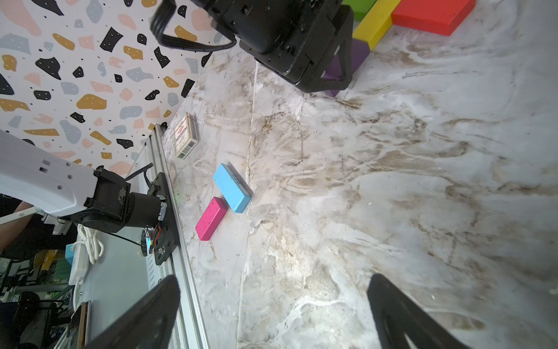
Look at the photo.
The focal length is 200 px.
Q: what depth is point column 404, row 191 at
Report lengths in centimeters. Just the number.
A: 17.1
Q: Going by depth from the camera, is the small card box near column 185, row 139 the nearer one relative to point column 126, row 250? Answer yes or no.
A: Yes
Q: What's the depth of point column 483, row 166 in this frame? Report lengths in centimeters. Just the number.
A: 14.5
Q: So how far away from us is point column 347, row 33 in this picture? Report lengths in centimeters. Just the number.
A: 16.4
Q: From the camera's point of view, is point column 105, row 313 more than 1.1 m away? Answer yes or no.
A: No
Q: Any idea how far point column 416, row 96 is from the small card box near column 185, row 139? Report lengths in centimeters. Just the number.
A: 39.6
